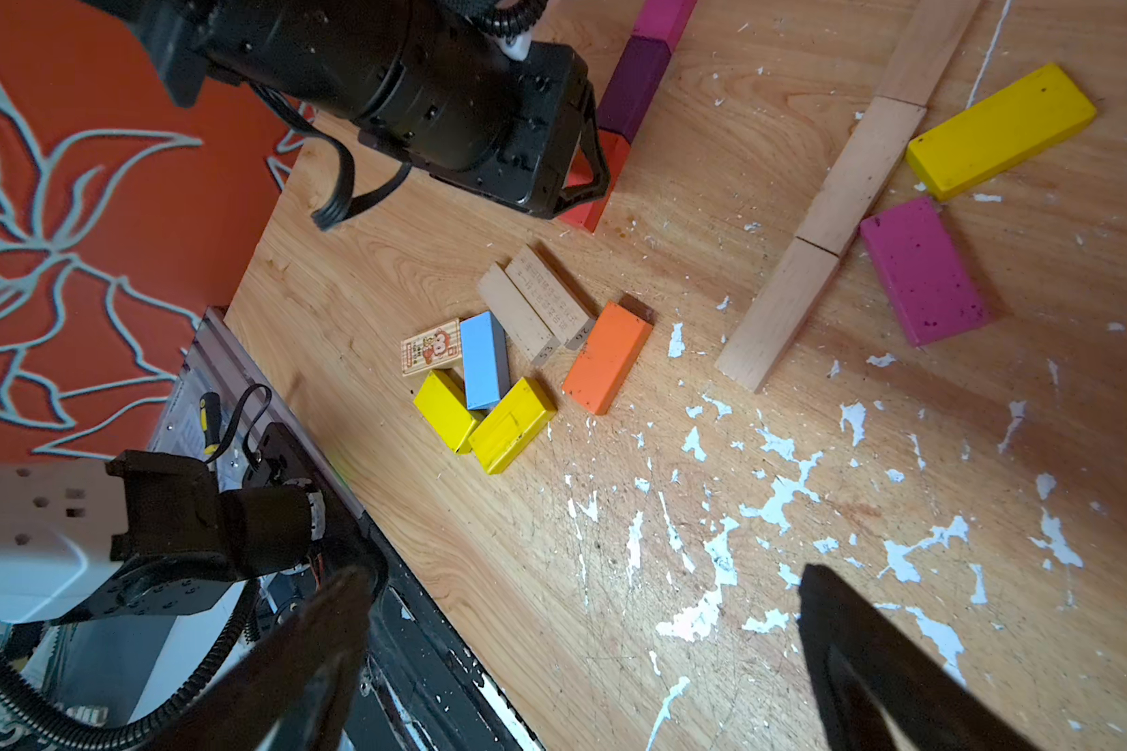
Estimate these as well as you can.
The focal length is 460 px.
Side to side, the width of the yellow block at <1000, 132> is about 3 cm.
The distance between the camera and the magenta block at <923, 271> comes out to 21 cm.
The 3D distance between the yellow block at <1000, 132> and the magenta block at <923, 271> comes to 7 cm.
The range from the camera to the yellow block at <1000, 132> is 21 cm.
